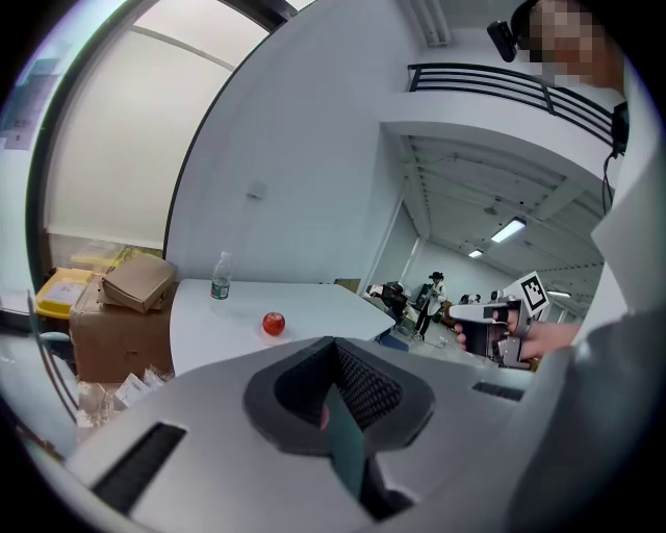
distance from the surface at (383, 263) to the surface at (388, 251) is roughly 0.31 m
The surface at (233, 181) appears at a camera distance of 0.62 m.
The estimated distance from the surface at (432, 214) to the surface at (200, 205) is 4.70 m.
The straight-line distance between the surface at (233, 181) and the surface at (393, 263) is 4.13 m.
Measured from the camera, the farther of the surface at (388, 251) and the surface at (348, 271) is the surface at (388, 251).
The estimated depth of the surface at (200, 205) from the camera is 0.54 m.
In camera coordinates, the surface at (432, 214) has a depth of 3.75 m.
